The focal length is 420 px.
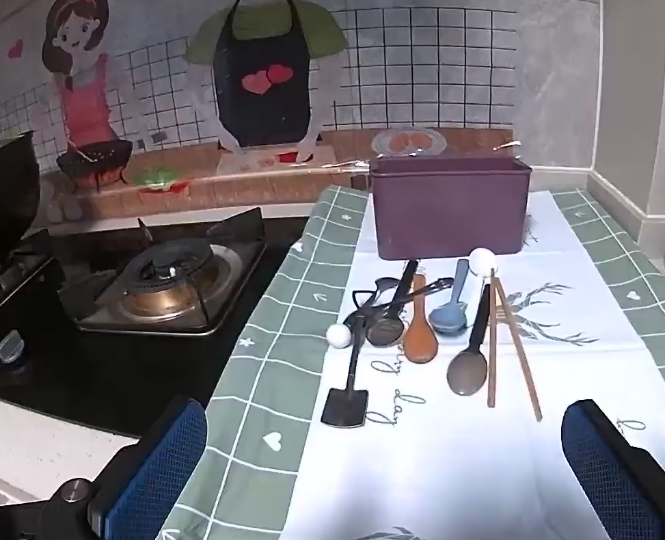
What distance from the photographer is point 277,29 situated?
579 mm

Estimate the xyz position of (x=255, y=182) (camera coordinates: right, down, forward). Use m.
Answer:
(-0.134, -0.149, 0.707)

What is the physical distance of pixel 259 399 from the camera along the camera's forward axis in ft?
1.02

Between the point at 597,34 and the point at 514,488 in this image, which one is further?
the point at 597,34

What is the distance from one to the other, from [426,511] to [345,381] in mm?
136

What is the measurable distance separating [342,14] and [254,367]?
1.703ft

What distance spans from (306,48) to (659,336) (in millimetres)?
613

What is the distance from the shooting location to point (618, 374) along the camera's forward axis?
0.29m

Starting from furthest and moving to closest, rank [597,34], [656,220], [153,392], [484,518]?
[597,34] > [656,220] > [153,392] > [484,518]

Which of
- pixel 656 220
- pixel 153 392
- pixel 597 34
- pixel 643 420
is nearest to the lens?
pixel 643 420

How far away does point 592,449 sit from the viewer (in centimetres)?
7.9

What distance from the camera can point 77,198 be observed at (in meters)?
0.79

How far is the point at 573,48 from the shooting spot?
510 mm

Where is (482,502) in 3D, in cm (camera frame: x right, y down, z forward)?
(9.0, 14.5, 22.0)

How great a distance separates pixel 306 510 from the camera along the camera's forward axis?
0.777 ft

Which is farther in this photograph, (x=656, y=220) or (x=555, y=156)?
(x=555, y=156)

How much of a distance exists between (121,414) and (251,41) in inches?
22.07

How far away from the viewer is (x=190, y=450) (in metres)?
0.10

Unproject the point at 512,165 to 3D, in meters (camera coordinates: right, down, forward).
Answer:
(0.226, -0.135, 0.488)

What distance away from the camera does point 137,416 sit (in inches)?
12.47

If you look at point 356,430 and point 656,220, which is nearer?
point 356,430

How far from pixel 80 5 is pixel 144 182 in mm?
395

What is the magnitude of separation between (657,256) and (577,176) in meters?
0.22
